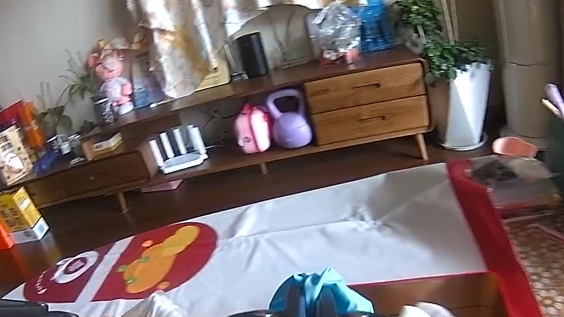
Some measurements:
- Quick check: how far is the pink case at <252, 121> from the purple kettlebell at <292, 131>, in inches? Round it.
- 7 inches.
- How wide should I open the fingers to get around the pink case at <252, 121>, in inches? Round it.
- 6 inches.
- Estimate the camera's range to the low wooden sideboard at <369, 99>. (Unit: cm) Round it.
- 166 centimetres.
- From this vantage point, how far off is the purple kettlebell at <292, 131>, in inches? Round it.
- 69 inches.
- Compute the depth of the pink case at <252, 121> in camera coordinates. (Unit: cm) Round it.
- 176 centimetres.
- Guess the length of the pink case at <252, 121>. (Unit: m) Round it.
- 0.22 metres.
